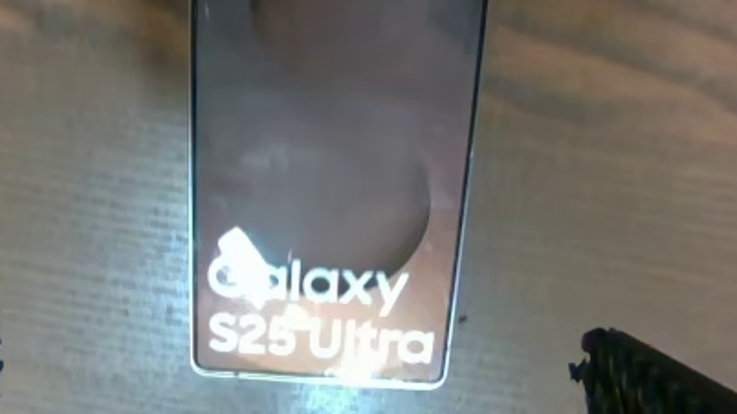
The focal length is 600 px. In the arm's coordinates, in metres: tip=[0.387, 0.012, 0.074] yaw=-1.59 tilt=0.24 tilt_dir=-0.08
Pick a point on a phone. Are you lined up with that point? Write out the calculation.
Phone: pixel (343, 98)
Spot straight below the gripper: (294, 216)
Error right in the image ≈ 0.013 m
Error up in the image ≈ 0.033 m
Image right, in the arm's axes = (cos(yaw), sin(yaw)) = (cos(-1.59), sin(-1.59)) = (-0.019, -1.000)
Image up, in the arm's axes = (-sin(yaw), cos(yaw)) = (1.000, -0.019)
Move = error right · image right + error up · image up = 0.013 · (-0.019, -1.000) + 0.033 · (1.000, -0.019) = (0.033, -0.014) m
New position = tip + move = (0.387, 0.012) + (0.033, -0.014) = (0.420, -0.002) m
Length of the move = √(0.033² + (-0.014)²) = 0.036 m
Lined up (within 0.02 m)? 0.036 ≥ 0.02, so no
